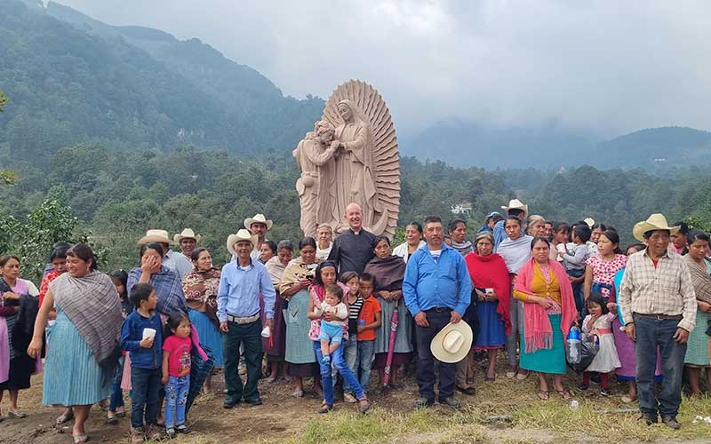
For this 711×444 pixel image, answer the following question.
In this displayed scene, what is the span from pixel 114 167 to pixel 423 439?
42.7 meters

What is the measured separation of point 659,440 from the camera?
4.02 meters

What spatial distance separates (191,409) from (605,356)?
3.87m

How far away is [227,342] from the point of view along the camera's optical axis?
5.05 metres

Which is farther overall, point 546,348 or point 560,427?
point 546,348

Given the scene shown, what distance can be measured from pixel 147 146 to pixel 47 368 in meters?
69.6

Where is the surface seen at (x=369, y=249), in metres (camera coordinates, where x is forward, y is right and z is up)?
(5.59, 0.14, -0.28)

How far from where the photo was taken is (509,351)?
564cm

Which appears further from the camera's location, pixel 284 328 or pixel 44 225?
pixel 44 225

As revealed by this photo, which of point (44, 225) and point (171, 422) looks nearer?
point (171, 422)

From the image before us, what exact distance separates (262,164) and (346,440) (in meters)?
54.4

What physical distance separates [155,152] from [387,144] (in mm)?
58759

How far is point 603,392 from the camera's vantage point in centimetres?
522

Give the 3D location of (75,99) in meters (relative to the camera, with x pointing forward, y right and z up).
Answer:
(66.50, -33.65, 14.67)

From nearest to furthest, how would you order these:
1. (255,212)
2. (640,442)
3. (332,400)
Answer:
(640,442) < (332,400) < (255,212)

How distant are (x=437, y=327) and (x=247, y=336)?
5.62ft

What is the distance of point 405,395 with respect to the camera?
5.32 meters

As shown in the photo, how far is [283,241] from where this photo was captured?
568 cm

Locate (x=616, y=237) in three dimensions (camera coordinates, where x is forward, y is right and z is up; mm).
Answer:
(5309, 2499, -149)

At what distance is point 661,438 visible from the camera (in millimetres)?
4059

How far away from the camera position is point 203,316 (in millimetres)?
5461

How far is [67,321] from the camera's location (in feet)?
14.1

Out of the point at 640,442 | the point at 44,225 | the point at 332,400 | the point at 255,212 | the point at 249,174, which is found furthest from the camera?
the point at 249,174
